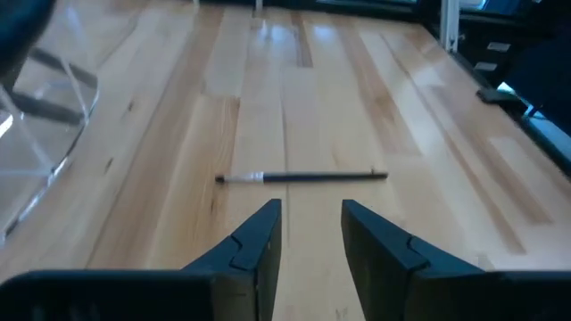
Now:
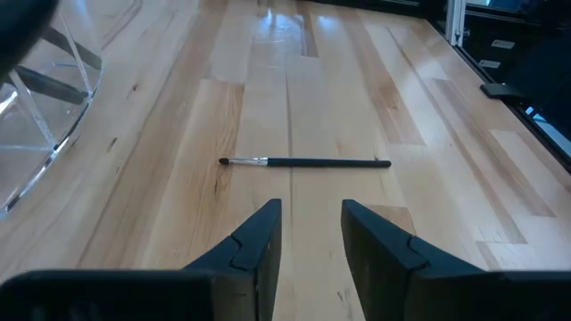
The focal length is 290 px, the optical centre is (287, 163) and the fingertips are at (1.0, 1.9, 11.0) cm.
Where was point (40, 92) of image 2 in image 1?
[35, 114]
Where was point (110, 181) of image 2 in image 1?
[106, 203]
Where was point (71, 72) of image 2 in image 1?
[67, 93]
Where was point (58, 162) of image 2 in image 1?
[55, 185]
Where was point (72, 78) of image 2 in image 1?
[68, 100]
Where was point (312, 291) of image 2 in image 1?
[310, 309]
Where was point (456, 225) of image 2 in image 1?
[453, 234]
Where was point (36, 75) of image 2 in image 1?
[31, 99]
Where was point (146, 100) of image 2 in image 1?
[141, 119]
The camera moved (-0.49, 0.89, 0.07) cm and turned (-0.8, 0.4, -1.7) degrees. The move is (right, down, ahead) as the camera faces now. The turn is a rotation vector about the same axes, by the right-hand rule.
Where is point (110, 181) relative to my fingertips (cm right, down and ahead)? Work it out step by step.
Match in image 1: (106, 203)
Lens distortion: small
Without the rotation = (106, 203) rotated by (0.8, -0.4, 1.7) degrees = (102, 194)
Shift in y = 194 − 181 = 13 px
Pixels from centre = 194 − 163 = 31 px
Depth = (focal length × move down − pixels from centre × move ahead) ÷ shift = (290 × 0.89 − 31 × 0.07) ÷ 13 = (258.1 − 2.17) ÷ 13 = 255.93 ÷ 13 = 19.7 cm
Right of the camera ≈ -12.2 cm
Down from the camera ≈ 1.2 cm
Offset = (right, down, depth) − fingertips = (-12.2, 1.2, 19.7) − (1.0, 1.9, 11.0) = (-13.2, -0.7, 8.7) cm
Between the fingers? no
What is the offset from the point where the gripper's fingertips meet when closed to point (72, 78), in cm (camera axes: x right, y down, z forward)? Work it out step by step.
Match in image 1: (68, 100)
Lens distortion: small, but the shift is too small to rely on once the turn is undone
Depth by eye ≈ 24.1 cm
Right of the camera ≈ -18.1 cm
Down from the camera ≈ -7.1 cm
Offset = (right, down, depth) − fingertips = (-18.1, -7.1, 24.1) − (1.0, 1.9, 11.0) = (-19.1, -9.0, 13.1) cm
Between the fingers? no
